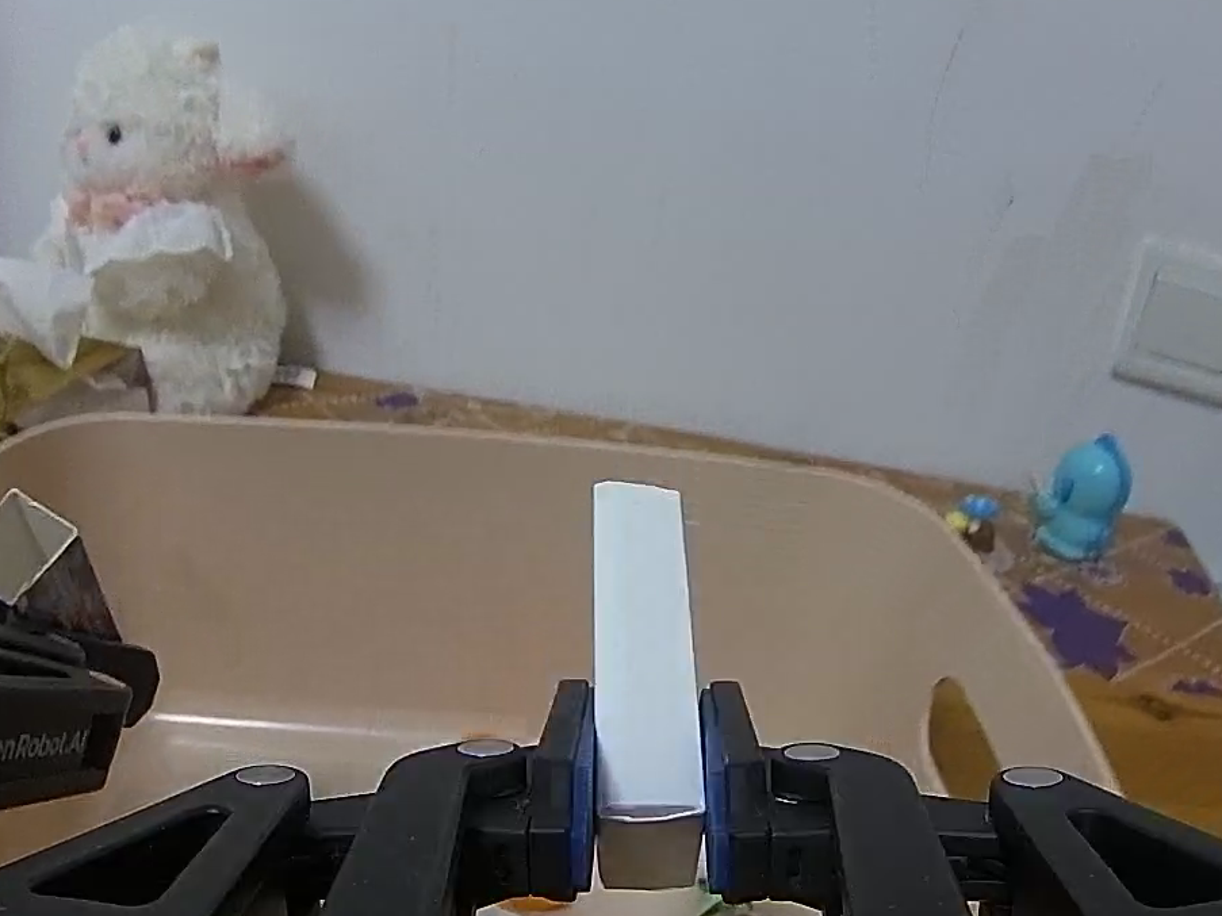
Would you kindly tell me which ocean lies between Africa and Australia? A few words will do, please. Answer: The Indian Ocean
width check, the long white box at pixel x=644, y=650 vs 3 cm: is it wider
(Y/N) Answer: N
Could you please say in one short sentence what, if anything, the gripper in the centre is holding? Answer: The gripper is holding a long white box.
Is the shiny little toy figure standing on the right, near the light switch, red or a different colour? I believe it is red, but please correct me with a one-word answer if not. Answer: Blue
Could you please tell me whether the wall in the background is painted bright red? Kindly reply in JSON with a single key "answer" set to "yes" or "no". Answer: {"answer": "no"}
